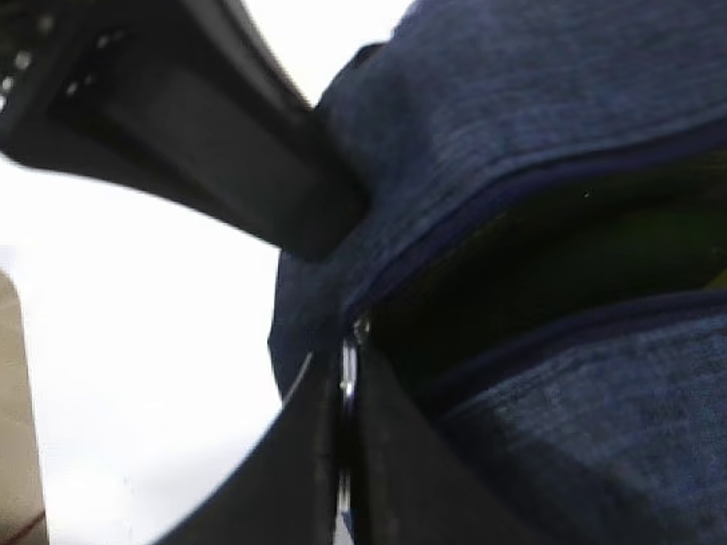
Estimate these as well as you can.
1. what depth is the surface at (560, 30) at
14.4 cm.
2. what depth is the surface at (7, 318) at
128.9 cm.
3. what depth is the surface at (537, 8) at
14.5 cm.
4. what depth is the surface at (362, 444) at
8.9 cm.
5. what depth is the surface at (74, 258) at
37.7 cm.
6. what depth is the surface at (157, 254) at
37.2 cm.
